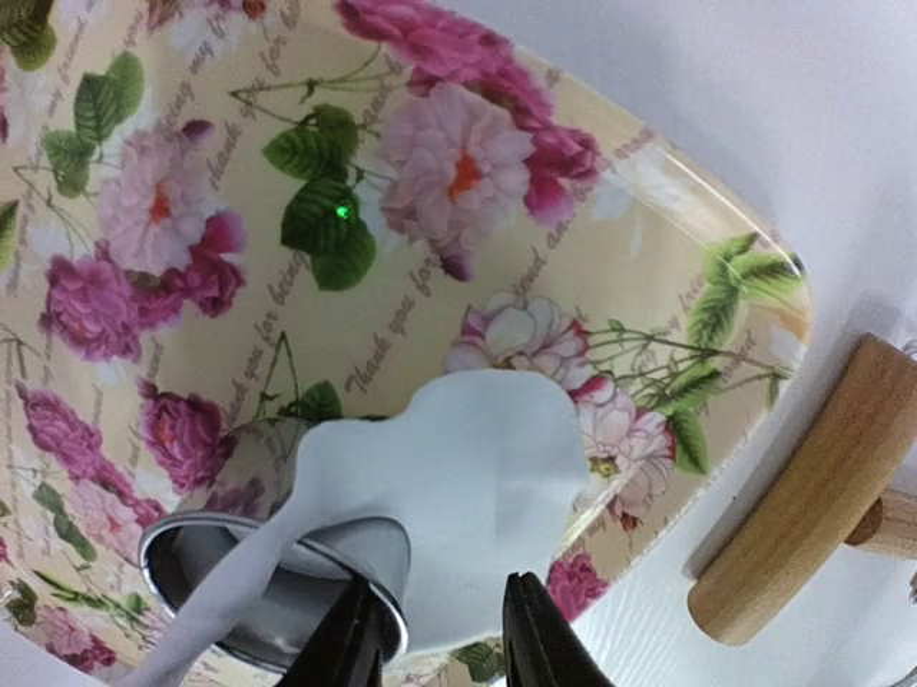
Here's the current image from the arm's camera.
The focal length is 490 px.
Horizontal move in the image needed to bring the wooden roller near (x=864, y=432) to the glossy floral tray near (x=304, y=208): left.
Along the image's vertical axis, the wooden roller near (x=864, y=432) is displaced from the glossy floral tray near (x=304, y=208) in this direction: down.
